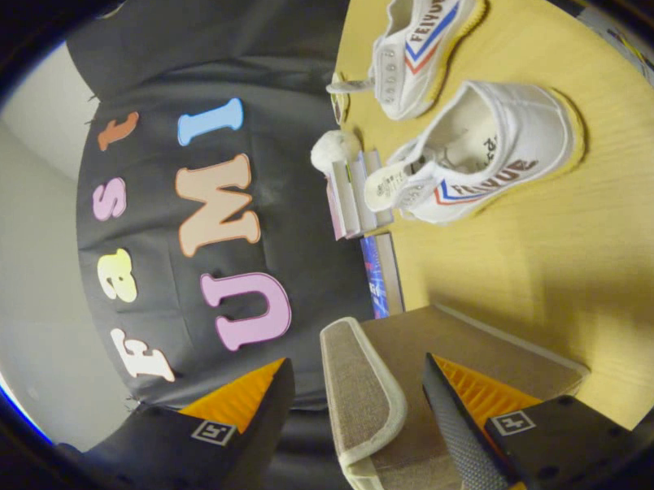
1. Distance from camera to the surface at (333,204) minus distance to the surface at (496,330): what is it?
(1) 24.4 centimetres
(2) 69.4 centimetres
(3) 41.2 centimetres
(3)
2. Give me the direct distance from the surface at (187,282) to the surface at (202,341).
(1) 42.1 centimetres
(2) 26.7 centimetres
(2)
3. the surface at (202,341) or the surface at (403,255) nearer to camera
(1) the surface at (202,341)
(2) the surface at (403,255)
(2)
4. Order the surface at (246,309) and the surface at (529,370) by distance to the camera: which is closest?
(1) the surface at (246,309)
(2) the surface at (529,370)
(2)
